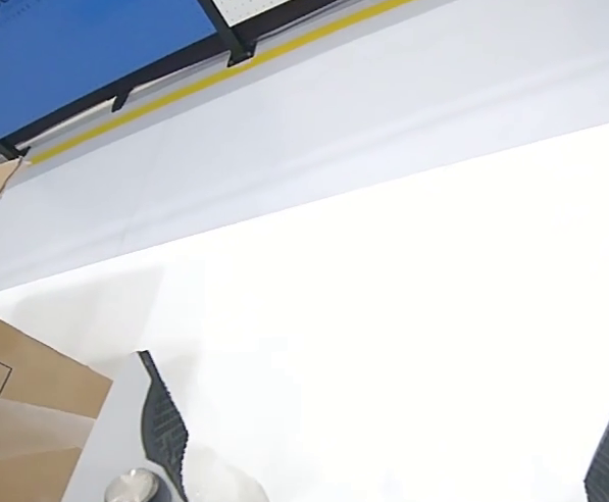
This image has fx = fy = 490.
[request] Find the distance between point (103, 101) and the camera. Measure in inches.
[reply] The camera is separated from point (103, 101) by 111 inches.
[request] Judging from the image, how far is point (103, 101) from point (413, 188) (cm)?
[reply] Taking depth into account, point (103, 101) and point (413, 188) are 272 centimeters apart.
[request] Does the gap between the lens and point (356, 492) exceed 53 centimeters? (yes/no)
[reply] No
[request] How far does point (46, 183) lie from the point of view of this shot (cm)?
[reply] From the lens, point (46, 183) is about 259 centimeters away.
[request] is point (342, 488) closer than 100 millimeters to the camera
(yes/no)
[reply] No
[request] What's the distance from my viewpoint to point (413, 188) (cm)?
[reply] The z-distance from the camera to point (413, 188) is 42 centimeters.
